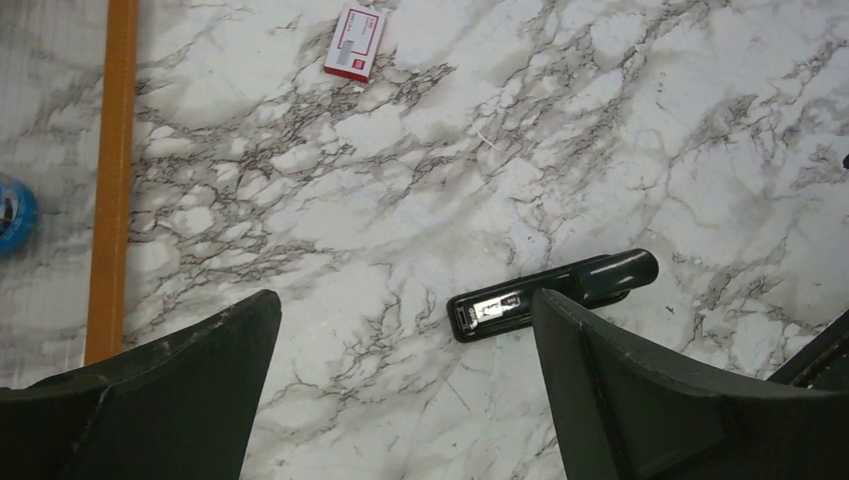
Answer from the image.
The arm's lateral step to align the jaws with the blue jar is 11 inches left.
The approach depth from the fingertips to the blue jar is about 5 inches.
